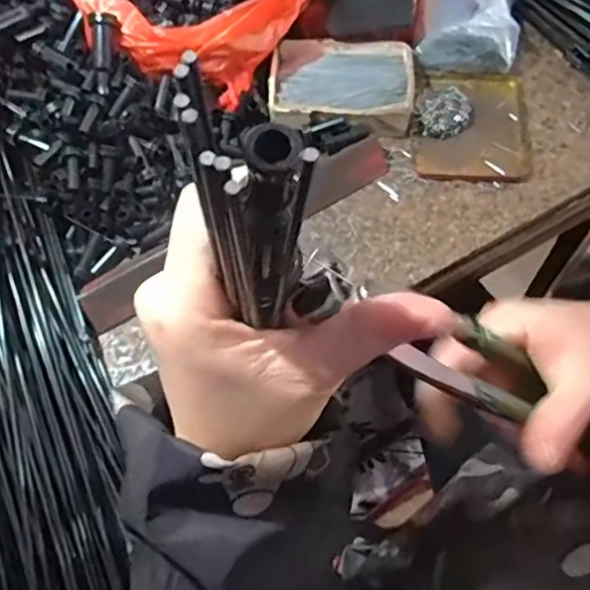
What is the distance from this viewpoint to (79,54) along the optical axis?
0.548 meters

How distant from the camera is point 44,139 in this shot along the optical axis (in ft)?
1.742

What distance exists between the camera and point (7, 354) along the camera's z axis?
0.429m

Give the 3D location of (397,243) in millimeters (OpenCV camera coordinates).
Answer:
(87, -43, 521)

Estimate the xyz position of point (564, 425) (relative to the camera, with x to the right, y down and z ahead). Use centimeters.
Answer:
(11.8, 5.7, 26.9)

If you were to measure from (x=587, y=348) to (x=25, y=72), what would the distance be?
49.7 cm

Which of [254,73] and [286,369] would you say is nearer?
[286,369]

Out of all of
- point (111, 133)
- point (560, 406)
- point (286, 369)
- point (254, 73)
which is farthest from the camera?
point (254, 73)

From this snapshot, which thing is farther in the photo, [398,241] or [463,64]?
[463,64]

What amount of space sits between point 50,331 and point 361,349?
0.331m

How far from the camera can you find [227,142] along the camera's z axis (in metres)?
0.555

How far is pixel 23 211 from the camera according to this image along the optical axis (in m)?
0.492

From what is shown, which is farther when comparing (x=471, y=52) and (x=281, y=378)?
(x=471, y=52)

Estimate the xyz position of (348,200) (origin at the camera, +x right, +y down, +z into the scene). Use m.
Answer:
(0.047, -0.084, 0.545)

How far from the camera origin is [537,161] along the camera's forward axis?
21.71 inches

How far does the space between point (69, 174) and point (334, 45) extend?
0.901 feet

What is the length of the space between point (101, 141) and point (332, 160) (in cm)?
19.9

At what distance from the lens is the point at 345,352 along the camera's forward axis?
20.0 centimetres

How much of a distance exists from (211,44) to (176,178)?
0.385ft

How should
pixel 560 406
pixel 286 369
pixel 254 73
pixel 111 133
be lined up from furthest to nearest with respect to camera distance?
pixel 254 73 > pixel 111 133 > pixel 560 406 > pixel 286 369

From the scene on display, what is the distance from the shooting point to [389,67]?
579 millimetres

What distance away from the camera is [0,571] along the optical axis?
1.236 ft

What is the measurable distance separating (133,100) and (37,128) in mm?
89
